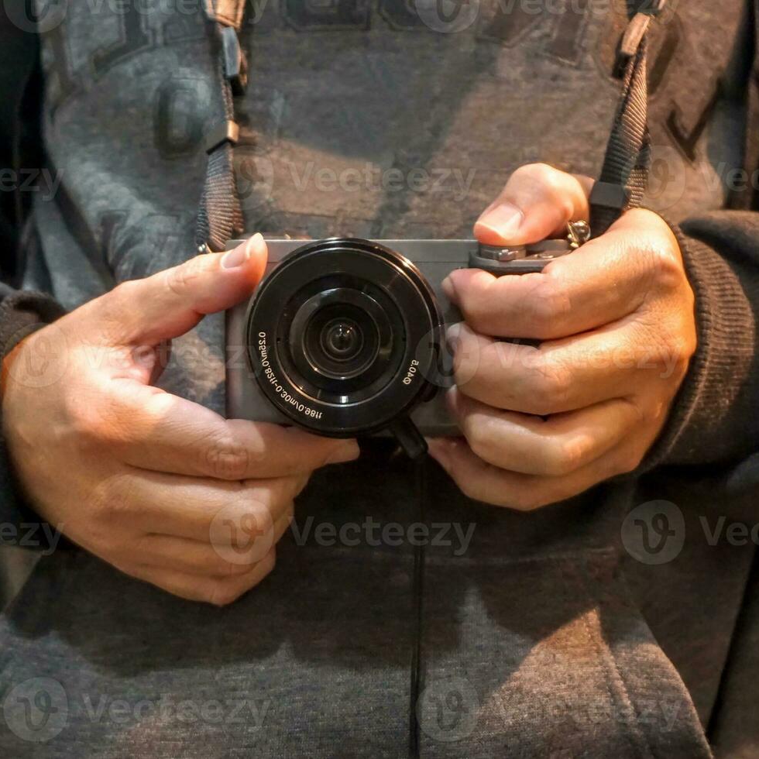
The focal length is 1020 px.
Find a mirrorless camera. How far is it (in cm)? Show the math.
Location: (358, 332)
Edges: (228, 387), (576, 240)
Size in pixels = √((576 - 228)² + (387 - 240)²) = 378 px
True size ≈ 11.2 cm
Depth = focal length × true size / size in pixels = 1020 × 11.2 / 378 = 30.2 cm
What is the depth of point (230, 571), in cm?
32.2
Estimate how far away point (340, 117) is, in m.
0.355
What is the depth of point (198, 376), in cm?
35.0
